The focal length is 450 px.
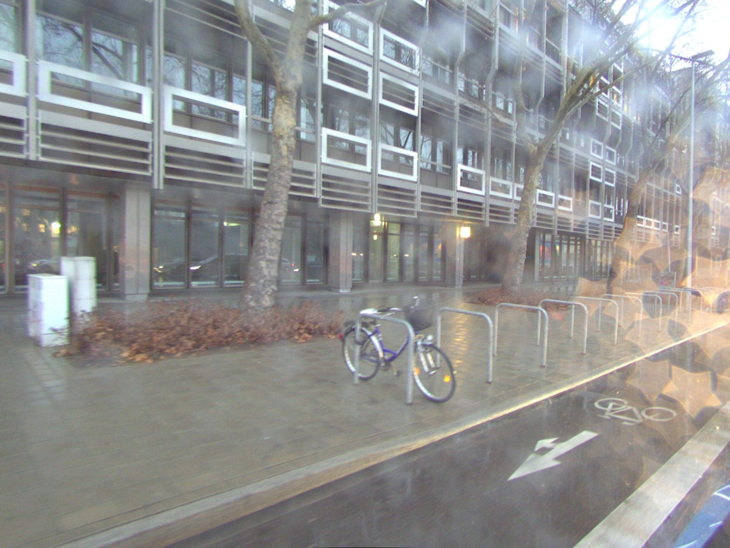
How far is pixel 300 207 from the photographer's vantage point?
18.3 metres

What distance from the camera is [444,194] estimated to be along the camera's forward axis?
20.1 metres

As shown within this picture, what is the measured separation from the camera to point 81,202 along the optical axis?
1614 centimetres

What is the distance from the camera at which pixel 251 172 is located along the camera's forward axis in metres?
13.0

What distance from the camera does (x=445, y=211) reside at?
1898cm

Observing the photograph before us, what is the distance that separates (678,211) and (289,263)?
1704 inches

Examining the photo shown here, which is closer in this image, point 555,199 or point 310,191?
point 310,191

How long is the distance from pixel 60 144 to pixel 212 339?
280 inches

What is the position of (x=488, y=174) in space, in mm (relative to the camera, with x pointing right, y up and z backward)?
(5821, 4495, -21225)

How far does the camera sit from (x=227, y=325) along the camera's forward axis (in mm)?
7215

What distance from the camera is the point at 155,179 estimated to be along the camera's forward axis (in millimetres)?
11041

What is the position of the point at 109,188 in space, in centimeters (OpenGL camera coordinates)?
(-797, 257, -1410)

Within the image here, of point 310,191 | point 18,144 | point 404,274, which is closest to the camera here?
point 18,144

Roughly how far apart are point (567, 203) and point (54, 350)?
2995 centimetres

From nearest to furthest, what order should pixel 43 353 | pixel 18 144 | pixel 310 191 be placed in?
pixel 43 353, pixel 18 144, pixel 310 191

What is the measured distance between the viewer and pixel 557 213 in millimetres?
26396

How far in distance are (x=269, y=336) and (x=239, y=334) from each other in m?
0.50

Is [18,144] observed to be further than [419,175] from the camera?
No

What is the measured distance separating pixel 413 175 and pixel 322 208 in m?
3.86

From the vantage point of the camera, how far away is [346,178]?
16710mm

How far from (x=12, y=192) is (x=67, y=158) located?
4144 mm

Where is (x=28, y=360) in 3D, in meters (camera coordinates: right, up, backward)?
(-4.26, -1.05, -5.74)

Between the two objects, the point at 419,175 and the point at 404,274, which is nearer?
the point at 419,175
